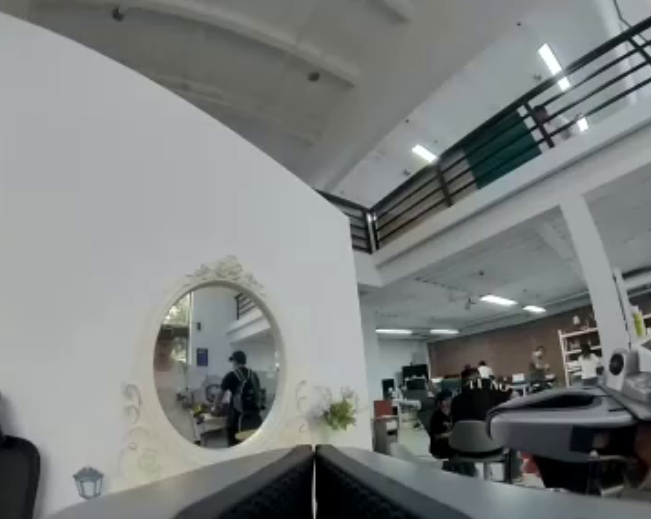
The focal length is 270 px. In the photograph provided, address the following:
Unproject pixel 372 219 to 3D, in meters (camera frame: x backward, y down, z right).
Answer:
(-4.084, -0.599, 0.698)

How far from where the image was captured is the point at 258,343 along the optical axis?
3.166 ft

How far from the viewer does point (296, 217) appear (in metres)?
1.338

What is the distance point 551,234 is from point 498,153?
105.2cm

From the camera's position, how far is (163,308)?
789mm

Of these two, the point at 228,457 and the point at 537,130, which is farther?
the point at 537,130

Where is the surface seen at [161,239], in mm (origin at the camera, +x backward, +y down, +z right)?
(-891, -85, -578)

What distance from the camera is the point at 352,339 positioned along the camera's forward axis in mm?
1234

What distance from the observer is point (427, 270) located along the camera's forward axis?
3367mm

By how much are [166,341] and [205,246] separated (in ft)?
1.227

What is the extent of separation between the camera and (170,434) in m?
0.629

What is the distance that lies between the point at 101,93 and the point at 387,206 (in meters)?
3.627

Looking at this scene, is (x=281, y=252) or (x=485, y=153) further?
(x=485, y=153)

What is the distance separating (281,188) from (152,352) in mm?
962

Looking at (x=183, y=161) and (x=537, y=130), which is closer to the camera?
(x=183, y=161)

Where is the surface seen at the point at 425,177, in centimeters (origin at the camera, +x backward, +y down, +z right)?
(-360.1, -111.7, 133.3)

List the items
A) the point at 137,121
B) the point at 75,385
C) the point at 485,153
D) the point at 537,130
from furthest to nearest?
the point at 485,153 → the point at 537,130 → the point at 137,121 → the point at 75,385

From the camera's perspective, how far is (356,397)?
93.3 cm

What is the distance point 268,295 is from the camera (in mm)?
1032

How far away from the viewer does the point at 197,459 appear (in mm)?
635

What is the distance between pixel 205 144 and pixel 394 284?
309.8cm

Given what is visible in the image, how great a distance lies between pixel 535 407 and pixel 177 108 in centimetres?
165.0

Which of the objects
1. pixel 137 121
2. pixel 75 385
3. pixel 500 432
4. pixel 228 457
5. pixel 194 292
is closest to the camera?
pixel 500 432
